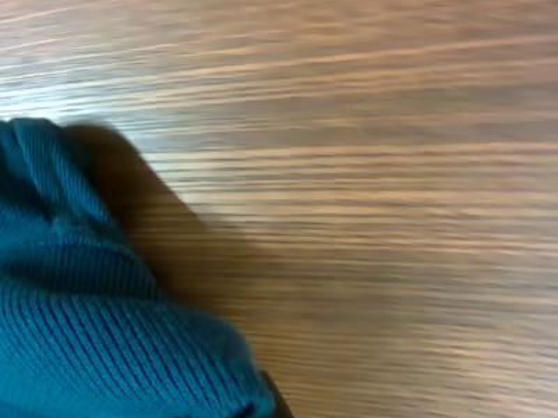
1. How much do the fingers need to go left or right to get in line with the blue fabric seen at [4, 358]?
Just about 5cm to the left.
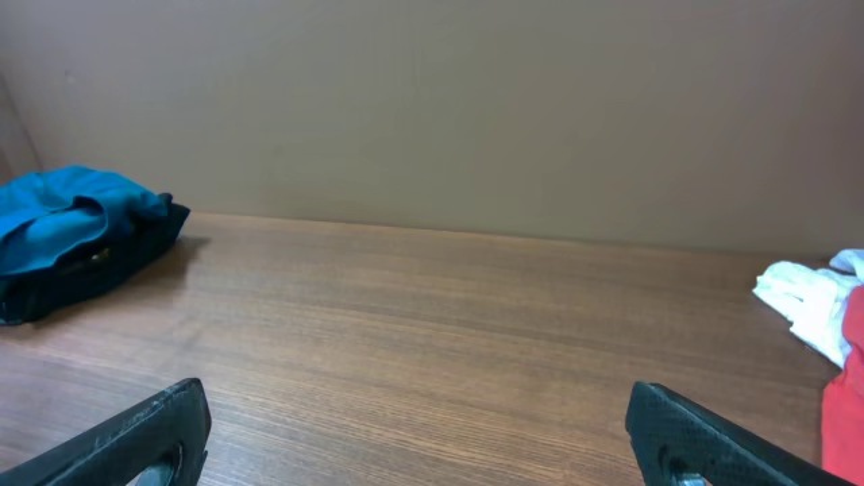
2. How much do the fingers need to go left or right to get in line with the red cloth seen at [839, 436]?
Just about 28cm to the right.
